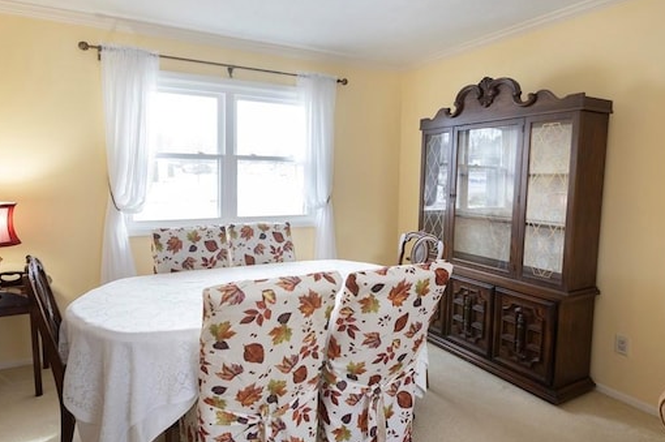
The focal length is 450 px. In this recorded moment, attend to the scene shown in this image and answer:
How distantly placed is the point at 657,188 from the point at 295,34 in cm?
262

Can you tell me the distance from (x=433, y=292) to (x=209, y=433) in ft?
3.45

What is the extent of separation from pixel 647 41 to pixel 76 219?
3.80 meters

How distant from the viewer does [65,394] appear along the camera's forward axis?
67.4 inches

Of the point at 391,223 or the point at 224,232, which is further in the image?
the point at 391,223

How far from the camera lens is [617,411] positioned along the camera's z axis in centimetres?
273

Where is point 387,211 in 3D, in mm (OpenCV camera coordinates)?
(551, -85, 4595)

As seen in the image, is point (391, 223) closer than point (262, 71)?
No

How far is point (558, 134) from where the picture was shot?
9.43 feet

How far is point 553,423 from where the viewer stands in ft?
8.42

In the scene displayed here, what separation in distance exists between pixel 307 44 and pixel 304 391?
2941 mm

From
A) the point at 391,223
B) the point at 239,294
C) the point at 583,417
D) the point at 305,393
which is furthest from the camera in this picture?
the point at 391,223

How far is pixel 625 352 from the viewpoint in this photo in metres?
2.88

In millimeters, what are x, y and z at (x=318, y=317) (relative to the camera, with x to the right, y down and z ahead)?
(-53, 364, 1676)

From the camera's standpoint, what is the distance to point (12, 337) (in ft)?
9.92

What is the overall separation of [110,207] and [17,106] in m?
0.87

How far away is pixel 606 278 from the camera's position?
296 cm

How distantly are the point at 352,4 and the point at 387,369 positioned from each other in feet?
7.44

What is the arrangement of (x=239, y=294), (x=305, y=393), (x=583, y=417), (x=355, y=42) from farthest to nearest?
(x=355, y=42) > (x=583, y=417) > (x=305, y=393) > (x=239, y=294)

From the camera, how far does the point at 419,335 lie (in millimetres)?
1988

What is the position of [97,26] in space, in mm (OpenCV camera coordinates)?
(-1647, -1355, 3124)

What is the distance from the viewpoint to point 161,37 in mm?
3357

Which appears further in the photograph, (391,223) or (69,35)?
(391,223)
